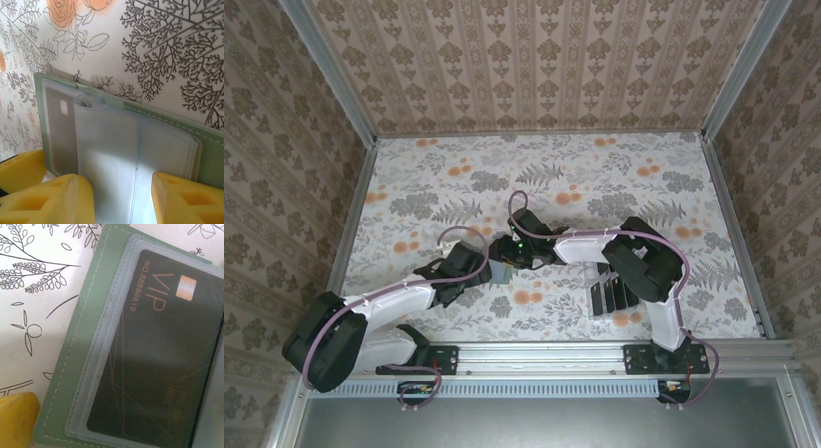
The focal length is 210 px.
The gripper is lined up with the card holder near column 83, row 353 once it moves 2.2 cm to the left and 2.0 cm up.
